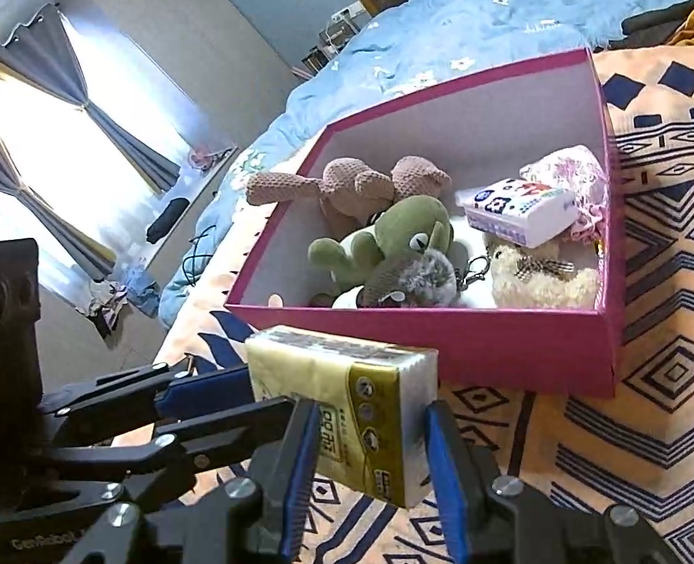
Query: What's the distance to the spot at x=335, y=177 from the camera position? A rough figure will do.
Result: 36 centimeters
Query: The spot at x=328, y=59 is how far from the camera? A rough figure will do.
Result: 227 centimeters
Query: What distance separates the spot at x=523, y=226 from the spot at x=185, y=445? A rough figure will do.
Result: 23 centimeters
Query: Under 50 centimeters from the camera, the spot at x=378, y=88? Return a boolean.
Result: false
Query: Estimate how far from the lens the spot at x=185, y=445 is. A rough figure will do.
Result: 11 centimeters
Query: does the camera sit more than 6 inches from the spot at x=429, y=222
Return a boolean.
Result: true
